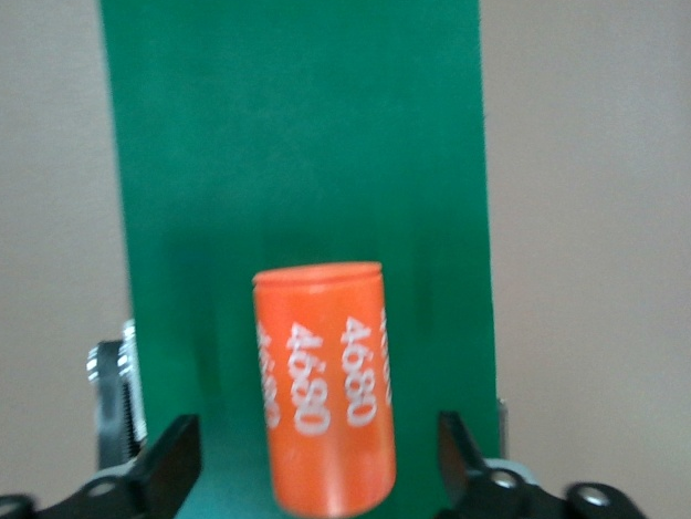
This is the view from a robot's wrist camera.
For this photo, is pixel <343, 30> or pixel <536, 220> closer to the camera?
pixel <343, 30>
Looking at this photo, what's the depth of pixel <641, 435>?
29.2cm
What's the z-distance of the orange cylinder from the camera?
13.3cm
